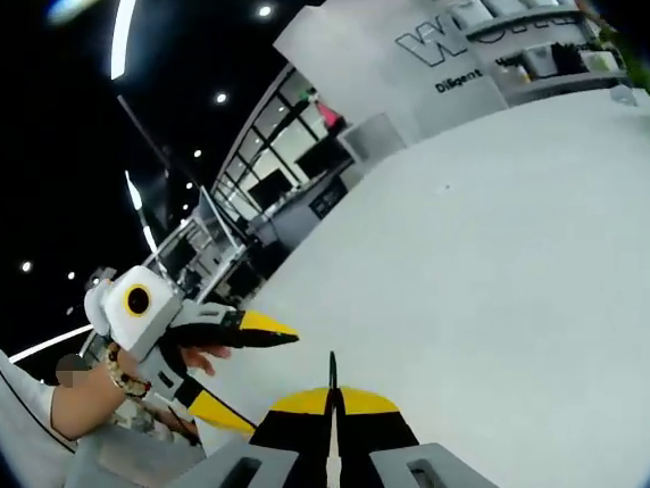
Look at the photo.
From the camera, how far is pixel (528, 365) (meters)? Return JSON.

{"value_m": 0.10}

Could you estimate how far pixel (230, 98) is from the camera (meters)? Return JSON.

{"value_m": 3.10}

What is the distance between the camera and pixel (523, 273) (meters)? Return JSON.

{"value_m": 0.16}

Measure pixel (283, 139) to pixel (523, 273), straight line. (in meters) Return JSON.

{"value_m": 4.16}

